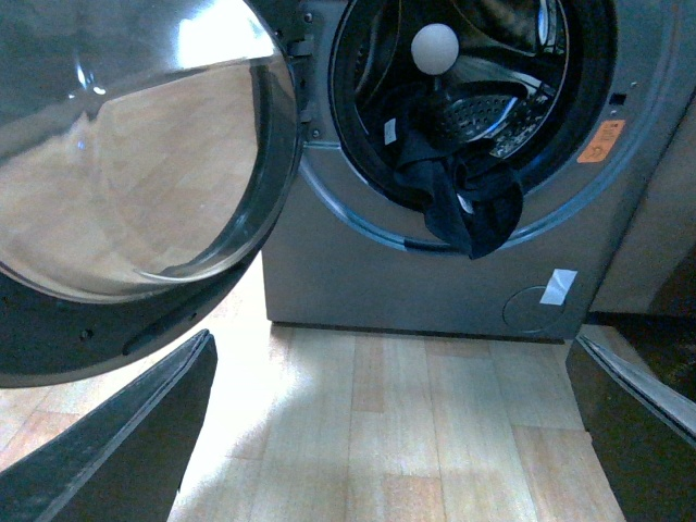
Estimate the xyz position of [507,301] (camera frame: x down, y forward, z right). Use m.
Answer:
(0.067, 0.846, 0.312)

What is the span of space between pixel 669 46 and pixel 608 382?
669mm

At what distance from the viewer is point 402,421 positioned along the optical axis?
738 mm

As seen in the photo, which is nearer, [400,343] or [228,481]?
[228,481]

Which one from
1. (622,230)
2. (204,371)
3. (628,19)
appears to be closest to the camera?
(204,371)

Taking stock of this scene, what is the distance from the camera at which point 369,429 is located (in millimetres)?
723

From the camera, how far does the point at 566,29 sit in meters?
0.60

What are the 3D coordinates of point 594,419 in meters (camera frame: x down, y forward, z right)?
(0.032, 0.091, 0.052)

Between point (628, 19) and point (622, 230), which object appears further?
point (622, 230)

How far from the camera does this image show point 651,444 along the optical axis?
0.08 m

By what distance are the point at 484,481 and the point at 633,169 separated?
528 millimetres

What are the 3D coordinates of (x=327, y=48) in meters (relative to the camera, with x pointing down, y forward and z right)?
(-0.295, 0.582, -0.026)

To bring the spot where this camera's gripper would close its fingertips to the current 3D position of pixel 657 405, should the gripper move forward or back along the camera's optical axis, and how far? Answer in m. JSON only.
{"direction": "back", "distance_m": 0.026}

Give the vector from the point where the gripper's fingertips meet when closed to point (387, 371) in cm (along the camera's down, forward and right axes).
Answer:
(17.9, 72.2, 6.6)

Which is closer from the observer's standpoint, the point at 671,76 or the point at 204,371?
the point at 204,371

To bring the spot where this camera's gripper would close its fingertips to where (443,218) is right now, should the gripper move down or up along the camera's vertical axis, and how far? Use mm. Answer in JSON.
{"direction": "up", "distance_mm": 96}

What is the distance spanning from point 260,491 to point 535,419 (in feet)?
1.56

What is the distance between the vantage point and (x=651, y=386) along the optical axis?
8.0 centimetres

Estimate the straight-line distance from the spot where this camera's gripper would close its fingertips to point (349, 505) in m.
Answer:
0.60

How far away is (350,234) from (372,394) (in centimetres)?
29.0

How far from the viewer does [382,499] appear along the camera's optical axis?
62.2 centimetres

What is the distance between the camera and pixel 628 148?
2.098 ft

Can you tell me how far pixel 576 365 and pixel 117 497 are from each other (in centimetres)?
9.4

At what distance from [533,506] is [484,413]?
0.16m

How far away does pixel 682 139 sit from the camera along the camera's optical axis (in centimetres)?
62.5

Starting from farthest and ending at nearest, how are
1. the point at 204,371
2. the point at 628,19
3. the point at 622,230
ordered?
the point at 622,230, the point at 628,19, the point at 204,371

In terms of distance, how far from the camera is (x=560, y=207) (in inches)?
27.99
